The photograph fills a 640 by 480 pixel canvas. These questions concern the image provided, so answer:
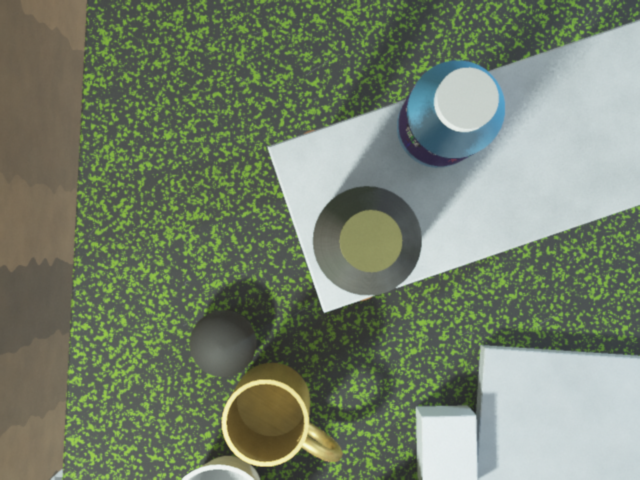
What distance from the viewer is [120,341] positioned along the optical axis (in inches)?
37.02

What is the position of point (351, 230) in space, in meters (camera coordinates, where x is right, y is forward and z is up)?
(0.015, 0.517, 0.005)

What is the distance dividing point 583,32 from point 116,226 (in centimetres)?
44.3

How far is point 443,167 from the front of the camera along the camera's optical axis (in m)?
0.656

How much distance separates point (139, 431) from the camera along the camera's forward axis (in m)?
0.940

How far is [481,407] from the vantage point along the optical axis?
915mm

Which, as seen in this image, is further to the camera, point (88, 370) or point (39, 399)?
point (39, 399)

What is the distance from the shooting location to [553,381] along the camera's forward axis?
36.01 inches

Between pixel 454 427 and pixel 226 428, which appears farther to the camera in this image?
pixel 454 427

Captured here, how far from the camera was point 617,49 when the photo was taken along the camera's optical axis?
2.151 ft

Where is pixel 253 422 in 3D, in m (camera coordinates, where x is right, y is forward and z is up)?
(-0.058, 0.936, -0.159)

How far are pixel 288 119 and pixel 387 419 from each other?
277 millimetres

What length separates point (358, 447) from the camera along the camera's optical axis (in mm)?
940

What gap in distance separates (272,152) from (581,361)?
0.394 metres

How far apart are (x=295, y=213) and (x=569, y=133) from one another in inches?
6.87

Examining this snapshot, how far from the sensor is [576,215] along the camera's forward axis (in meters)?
0.656

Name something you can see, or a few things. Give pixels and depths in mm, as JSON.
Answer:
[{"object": "bottle", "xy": [450, 114], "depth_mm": 523}, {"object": "box", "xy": [446, 443], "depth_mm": 887}]

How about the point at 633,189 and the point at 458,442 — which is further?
the point at 458,442
